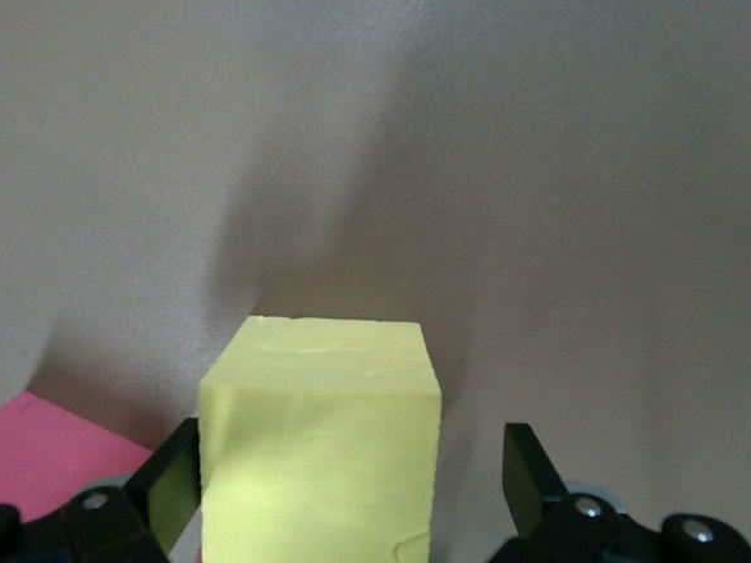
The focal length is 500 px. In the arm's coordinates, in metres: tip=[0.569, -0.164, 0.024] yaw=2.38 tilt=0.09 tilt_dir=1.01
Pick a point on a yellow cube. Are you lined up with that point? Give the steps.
Yellow cube: pixel (319, 440)
Going straight down, the gripper lands at: (358, 448)
Offset right in the picture ≈ -0.008 m
Offset up in the picture ≈ 0.020 m
Picture right, in the arm's axes = (cos(yaw), sin(yaw)) = (cos(2.38), sin(2.38)) = (-0.724, 0.690)
Picture up, in the arm's axes = (-sin(yaw), cos(yaw)) = (-0.690, -0.724)
Move = offset right * picture right + offset up * picture up = -0.008 * (-0.724, 0.690) + 0.020 * (-0.690, -0.724) = (-0.008, -0.020) m
Goal = tip + move = (0.569, -0.164) + (-0.008, -0.020) = (0.561, -0.184) m
Distance to move = sqrt((-0.008)^2 + (-0.020)^2) = 0.022 m
Lined up (within 0.02 m)? 0.022 >= 0.02, so no
